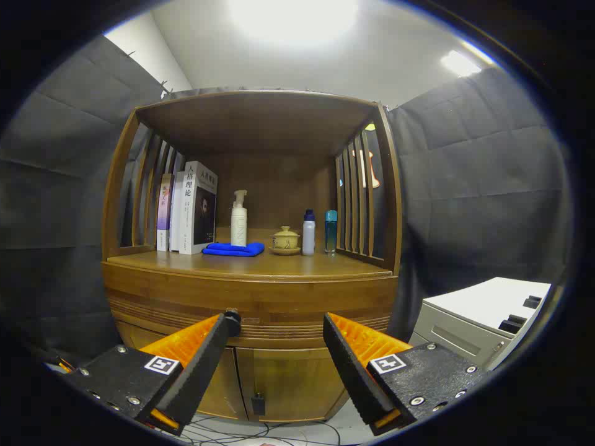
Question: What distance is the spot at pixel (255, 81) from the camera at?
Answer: approx. 127cm

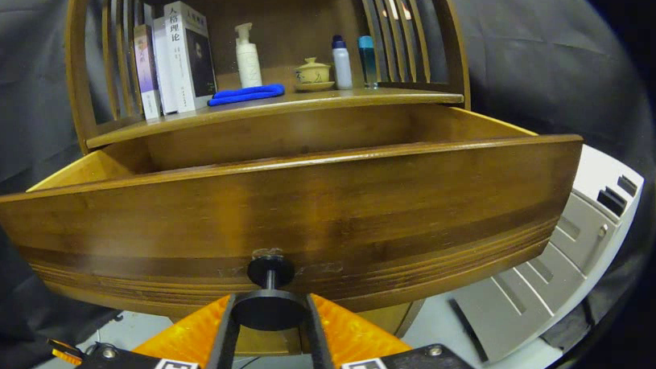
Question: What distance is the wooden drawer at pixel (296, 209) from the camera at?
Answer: approx. 13cm

